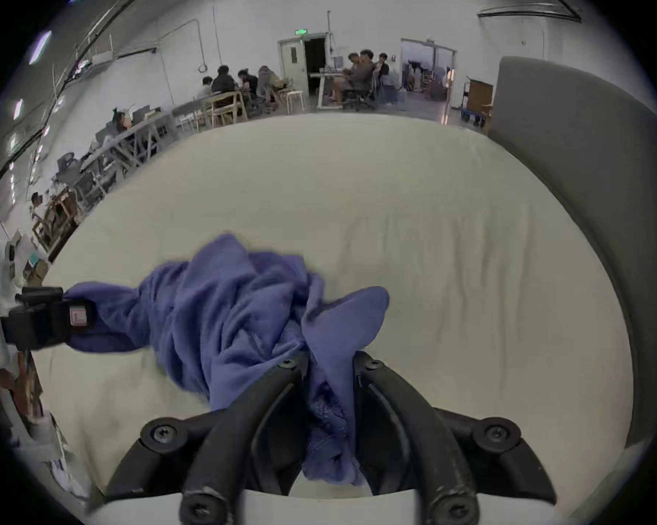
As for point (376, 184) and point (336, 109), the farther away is point (336, 109).
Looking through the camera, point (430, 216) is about 0.31 m away.
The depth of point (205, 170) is 0.51 m.
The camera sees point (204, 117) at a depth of 3.44 m.
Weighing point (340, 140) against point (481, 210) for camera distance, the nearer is point (481, 210).
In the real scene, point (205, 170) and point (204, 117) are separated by 4.93 m, point to point.
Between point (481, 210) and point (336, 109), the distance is 4.11 m.
